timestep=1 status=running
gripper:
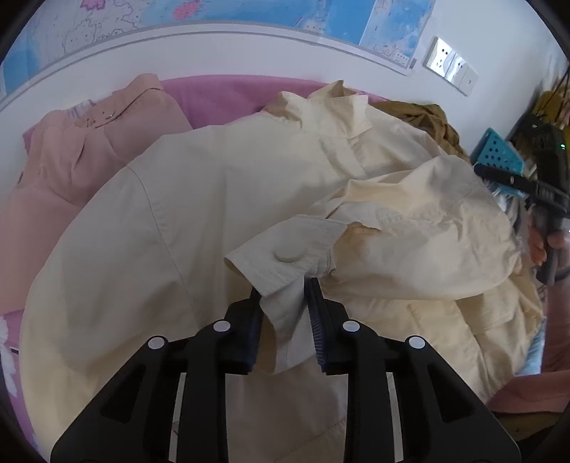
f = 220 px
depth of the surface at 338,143 Around 30.1 cm
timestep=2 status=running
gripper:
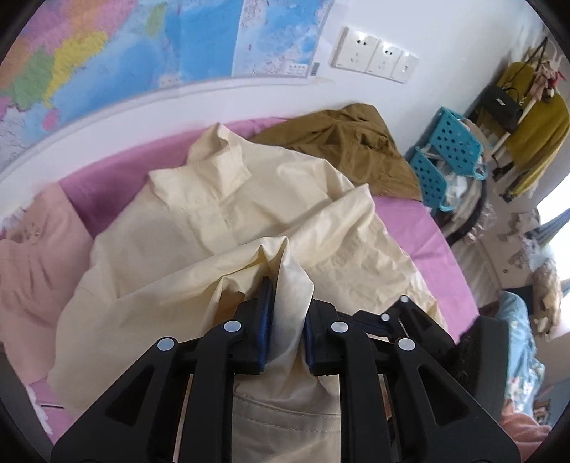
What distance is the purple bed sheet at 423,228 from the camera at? Around 43.1 cm
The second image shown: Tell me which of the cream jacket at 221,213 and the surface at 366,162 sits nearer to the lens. The cream jacket at 221,213
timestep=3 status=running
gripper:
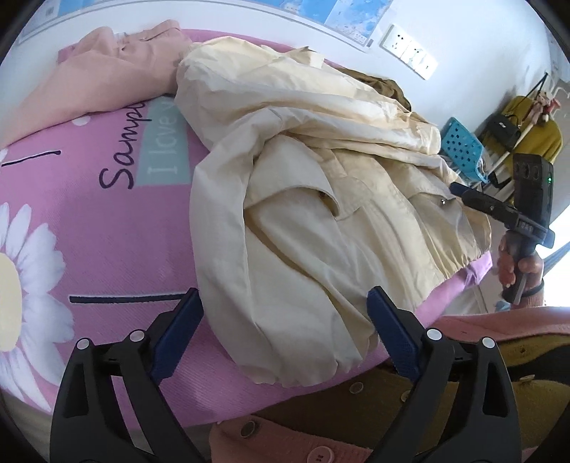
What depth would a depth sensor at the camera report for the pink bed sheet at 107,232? Around 11.8 cm
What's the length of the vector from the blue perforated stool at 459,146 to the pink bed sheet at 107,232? Around 119.1 cm
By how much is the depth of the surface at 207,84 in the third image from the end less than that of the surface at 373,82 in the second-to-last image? 14.9 cm
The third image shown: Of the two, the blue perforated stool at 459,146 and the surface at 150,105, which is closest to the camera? The surface at 150,105
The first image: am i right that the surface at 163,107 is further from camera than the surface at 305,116 No
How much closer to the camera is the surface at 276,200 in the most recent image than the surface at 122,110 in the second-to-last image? 10.7 cm
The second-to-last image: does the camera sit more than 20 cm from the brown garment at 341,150 Yes
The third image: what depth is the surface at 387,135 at Around 23.4 cm
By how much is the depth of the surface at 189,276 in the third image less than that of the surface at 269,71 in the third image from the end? 16.9 cm
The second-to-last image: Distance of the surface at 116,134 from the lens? Around 25.1 cm
